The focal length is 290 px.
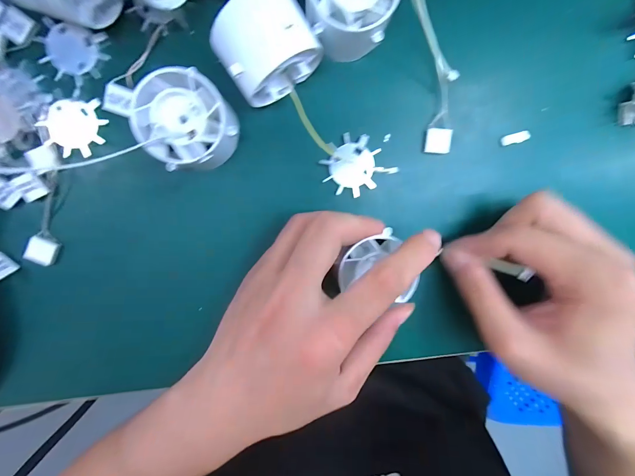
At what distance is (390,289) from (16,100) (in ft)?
0.816

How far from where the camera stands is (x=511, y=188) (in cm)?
22.9

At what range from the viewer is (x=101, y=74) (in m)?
0.179

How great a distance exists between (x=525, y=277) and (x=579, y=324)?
3.3 cm

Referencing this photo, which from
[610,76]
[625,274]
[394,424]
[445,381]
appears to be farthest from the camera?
[445,381]

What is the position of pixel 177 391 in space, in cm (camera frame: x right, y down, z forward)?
(-8.9, 9.7, 18.2)

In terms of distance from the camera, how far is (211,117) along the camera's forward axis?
162mm

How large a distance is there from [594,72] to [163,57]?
0.967 ft

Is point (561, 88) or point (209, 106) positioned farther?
point (561, 88)

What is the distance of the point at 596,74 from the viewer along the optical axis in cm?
20.4

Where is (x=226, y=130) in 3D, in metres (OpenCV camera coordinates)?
(-0.052, -0.062, 0.165)

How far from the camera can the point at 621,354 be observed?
0.159 m

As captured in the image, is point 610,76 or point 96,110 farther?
point 610,76

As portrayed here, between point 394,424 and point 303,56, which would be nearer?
point 303,56

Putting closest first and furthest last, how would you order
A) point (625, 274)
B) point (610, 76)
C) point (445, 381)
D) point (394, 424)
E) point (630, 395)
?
1. point (625, 274)
2. point (630, 395)
3. point (610, 76)
4. point (394, 424)
5. point (445, 381)

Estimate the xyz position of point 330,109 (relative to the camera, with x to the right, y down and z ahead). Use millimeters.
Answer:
(9, -92, 206)

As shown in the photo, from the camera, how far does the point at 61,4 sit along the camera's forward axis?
0.146m

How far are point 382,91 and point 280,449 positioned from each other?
274mm

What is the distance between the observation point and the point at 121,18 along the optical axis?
175 millimetres

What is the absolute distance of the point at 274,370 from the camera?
0.482ft

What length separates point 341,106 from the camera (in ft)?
0.680

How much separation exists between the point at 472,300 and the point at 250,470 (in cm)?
19.3

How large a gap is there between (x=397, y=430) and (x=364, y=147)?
0.832 ft
